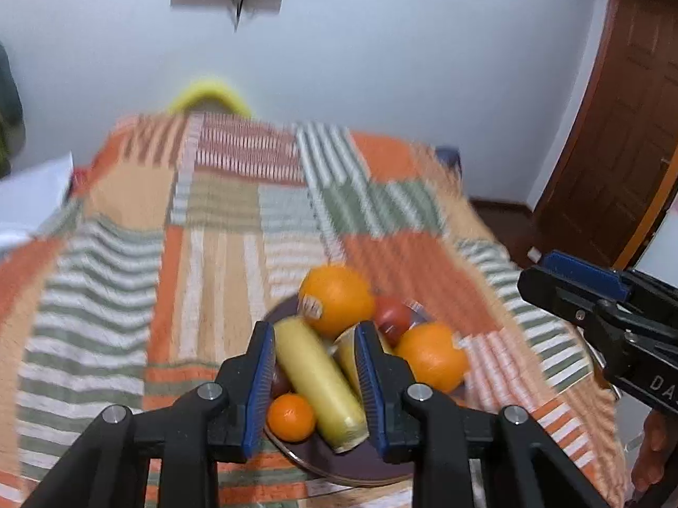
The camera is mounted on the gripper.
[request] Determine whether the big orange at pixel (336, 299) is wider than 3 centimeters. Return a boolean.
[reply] True
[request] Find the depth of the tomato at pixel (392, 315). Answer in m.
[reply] ~0.271 meters.
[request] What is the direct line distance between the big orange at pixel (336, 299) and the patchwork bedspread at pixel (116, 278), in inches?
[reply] ~8.7 inches.
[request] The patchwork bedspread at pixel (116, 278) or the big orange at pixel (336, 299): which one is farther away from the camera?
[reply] The patchwork bedspread.
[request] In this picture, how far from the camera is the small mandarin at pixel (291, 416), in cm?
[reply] ~19.3 centimeters.
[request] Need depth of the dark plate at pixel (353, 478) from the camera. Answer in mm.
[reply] ~182 millimeters.
